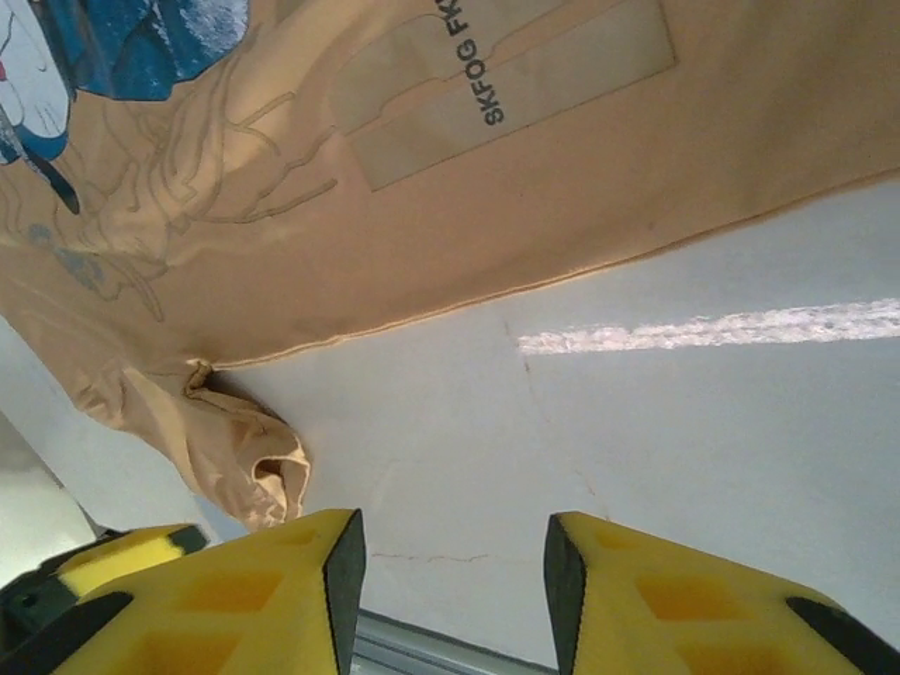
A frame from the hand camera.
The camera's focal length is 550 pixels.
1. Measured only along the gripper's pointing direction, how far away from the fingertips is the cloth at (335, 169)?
119 mm
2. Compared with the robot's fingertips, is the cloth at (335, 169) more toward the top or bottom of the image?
top
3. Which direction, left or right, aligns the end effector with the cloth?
left
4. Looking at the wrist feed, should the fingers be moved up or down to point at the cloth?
up
